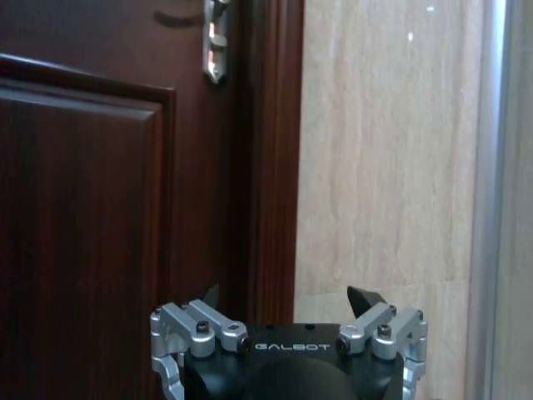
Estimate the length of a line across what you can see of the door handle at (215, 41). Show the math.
True size ≈ 4.4 cm
Edges: (203, 41), (227, 42)
Size in pixels = sqrt((227 - 203)^2 + (42 - 41)^2) = 24 px
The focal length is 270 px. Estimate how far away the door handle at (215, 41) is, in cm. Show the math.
Depth = focal length * true size / size in pixels = 270 * 4.4 / 24 = 49.5 cm
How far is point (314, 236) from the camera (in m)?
0.494
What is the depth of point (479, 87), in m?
0.642
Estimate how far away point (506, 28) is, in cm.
62.4
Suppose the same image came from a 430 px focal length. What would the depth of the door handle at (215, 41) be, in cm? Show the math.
Depth = focal length * true size / size in pixels = 430 * 4.4 / 24 = 78.8 cm
